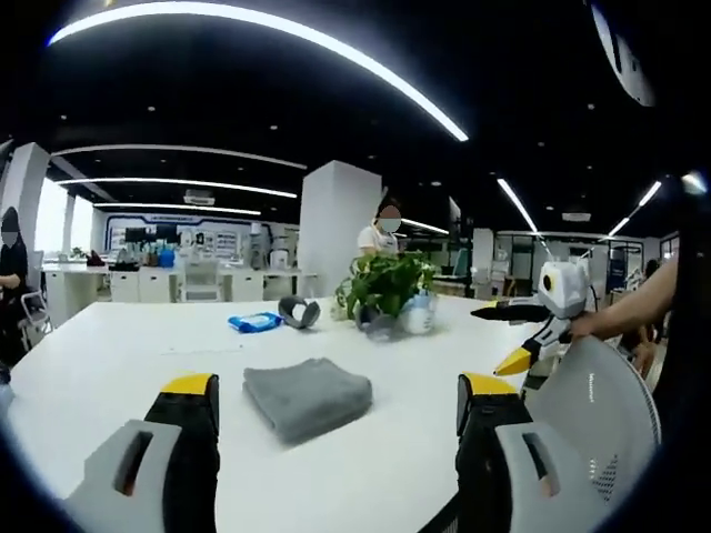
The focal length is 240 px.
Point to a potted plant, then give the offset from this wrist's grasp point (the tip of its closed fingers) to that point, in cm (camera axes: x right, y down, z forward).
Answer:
(386, 283), offset (13.5, -0.3, 69.1)

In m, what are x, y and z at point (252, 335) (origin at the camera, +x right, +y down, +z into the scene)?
(-0.296, 0.204, 0.671)

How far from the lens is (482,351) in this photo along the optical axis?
1.985 feet

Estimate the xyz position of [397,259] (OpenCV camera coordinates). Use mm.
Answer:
(193, -43, 912)

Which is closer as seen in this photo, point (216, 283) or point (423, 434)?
point (423, 434)

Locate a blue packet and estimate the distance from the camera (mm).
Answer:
(254,322), 736 mm

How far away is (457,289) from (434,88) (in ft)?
7.243

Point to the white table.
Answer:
(122, 344)

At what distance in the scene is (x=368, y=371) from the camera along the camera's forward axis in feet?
1.649

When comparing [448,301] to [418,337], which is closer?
[418,337]

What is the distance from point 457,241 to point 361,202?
2.119 m

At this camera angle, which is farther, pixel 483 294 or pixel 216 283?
pixel 483 294

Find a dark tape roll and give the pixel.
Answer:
(299, 312)

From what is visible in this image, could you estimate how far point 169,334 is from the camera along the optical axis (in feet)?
1.779

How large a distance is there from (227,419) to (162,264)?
11.511 feet

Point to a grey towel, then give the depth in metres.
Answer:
(308, 398), 0.325 metres

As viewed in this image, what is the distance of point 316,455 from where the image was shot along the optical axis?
0.230 m

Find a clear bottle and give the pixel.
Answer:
[418,315]

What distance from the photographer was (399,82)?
1511 millimetres

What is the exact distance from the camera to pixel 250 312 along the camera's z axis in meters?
0.943

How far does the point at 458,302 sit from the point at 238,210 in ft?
20.925

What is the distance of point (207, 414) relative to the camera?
6.8cm

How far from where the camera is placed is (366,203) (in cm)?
389.9
